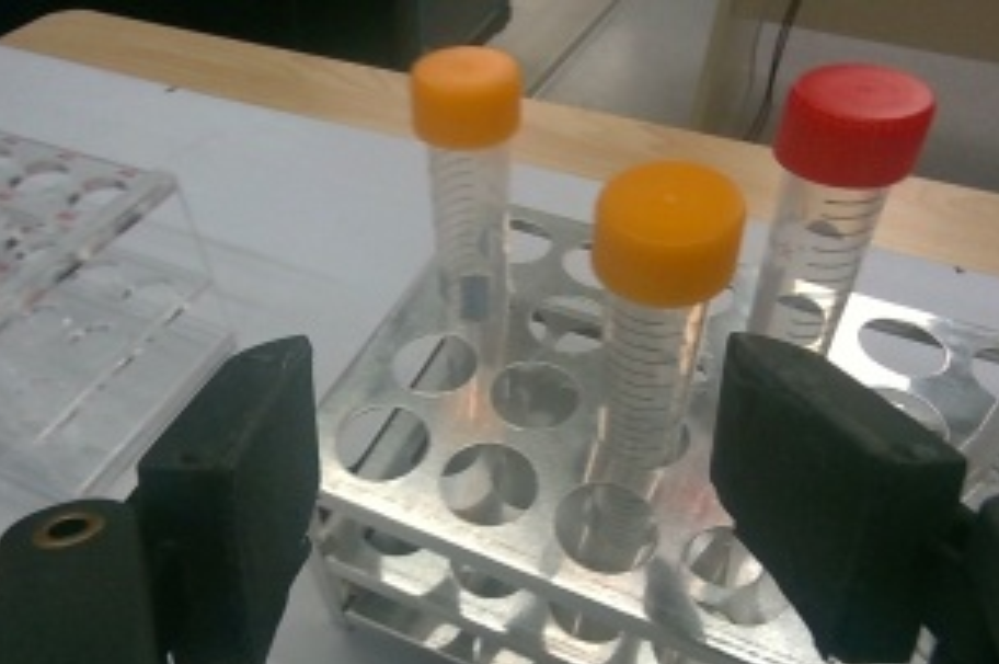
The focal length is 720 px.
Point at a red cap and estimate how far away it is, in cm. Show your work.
Location: (859, 106)
Edges: (788, 108), (921, 144)
Span in the image = √((921 - 788)² + (144 - 108)²) = 138 px
Physical span ≈ 2.0 cm
Depth = focal length × physical span / span in the image = 720 × 2.0 / 138 = 10.4 cm
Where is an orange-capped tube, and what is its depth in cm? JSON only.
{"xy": [672, 208], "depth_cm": 9.9}
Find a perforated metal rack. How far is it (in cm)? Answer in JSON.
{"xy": [576, 580], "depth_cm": 12.4}
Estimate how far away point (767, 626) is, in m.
0.117
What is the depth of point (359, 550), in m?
0.158
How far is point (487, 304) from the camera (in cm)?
16.4
